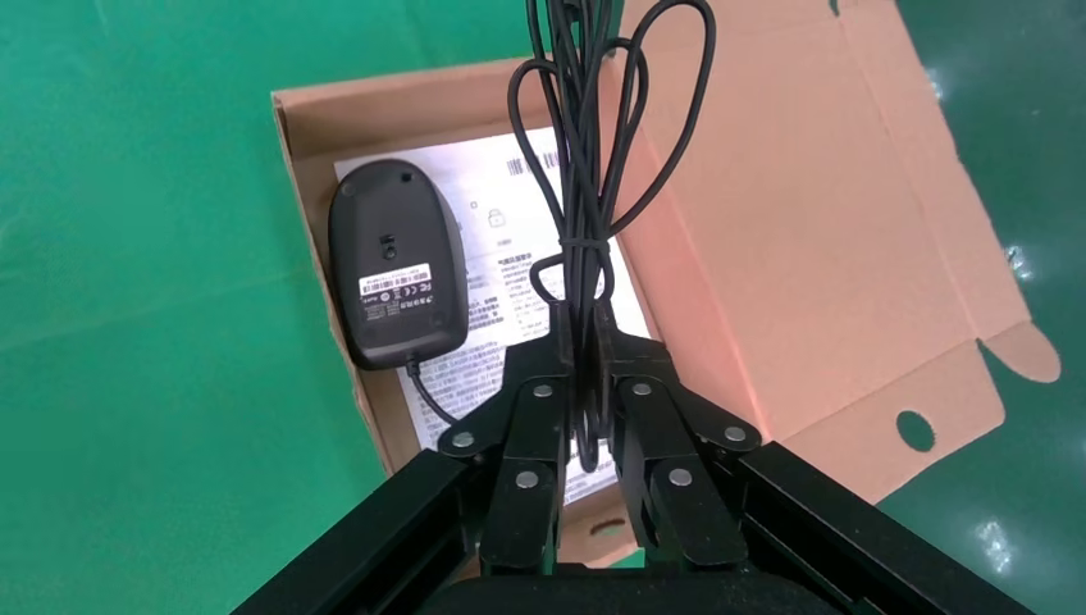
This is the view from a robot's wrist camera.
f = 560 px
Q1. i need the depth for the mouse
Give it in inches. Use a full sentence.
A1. Measured from the camera, the mouse is 10.3 in away.

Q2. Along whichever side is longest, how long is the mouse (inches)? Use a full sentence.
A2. Judging from the image, the mouse is about 4.0 in long.

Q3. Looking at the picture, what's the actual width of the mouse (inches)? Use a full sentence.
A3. The true width of the mouse is 2.5 in.

